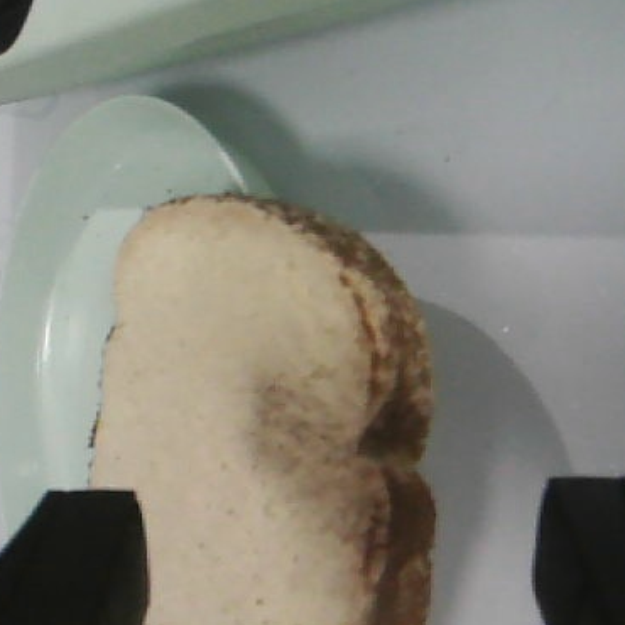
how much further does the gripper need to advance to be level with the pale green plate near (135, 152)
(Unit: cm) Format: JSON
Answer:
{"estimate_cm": 15.2}
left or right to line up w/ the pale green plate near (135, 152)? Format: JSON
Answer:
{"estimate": "left"}
